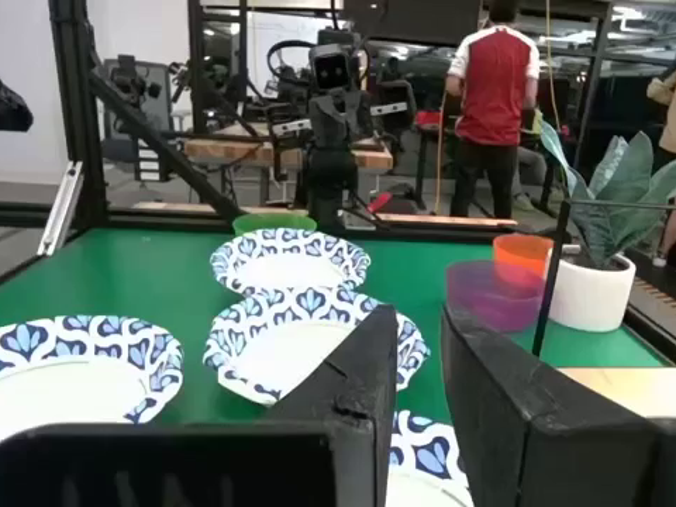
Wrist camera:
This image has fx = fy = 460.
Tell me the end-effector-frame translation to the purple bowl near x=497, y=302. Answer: Right: 11.5 centimeters, down: 17.2 centimeters, forward: 36.5 centimeters
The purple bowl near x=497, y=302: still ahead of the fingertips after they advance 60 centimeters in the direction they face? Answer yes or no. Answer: No
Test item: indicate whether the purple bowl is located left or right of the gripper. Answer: right
